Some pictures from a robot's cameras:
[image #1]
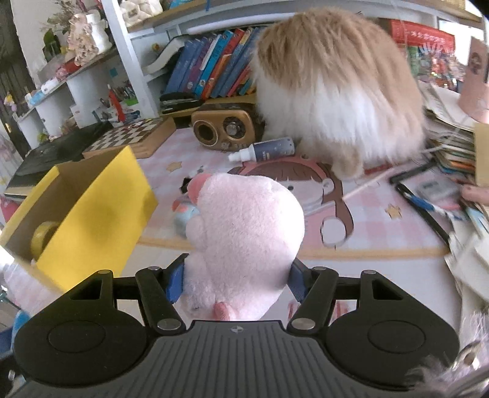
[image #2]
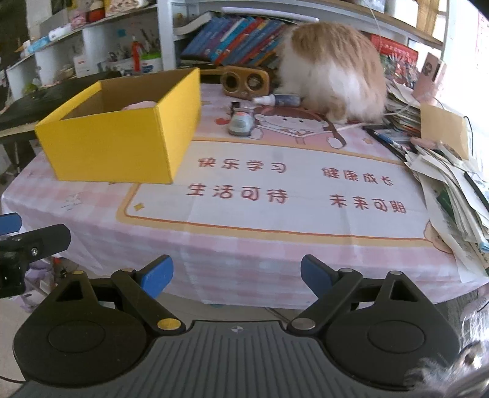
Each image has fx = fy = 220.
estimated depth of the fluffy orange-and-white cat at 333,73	37.5 centimeters
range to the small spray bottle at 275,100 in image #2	49.8 centimeters
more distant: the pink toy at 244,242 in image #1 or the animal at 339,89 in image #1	the animal
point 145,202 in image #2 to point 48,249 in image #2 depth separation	18.4 centimeters
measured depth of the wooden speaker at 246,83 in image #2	51.0 centimeters
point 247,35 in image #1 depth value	45.5 centimeters
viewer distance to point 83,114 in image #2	36.4 centimeters
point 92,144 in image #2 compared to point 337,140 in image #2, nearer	point 92,144 in image #2
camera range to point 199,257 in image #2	25.5 centimeters
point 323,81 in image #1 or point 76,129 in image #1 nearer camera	point 323,81 in image #1
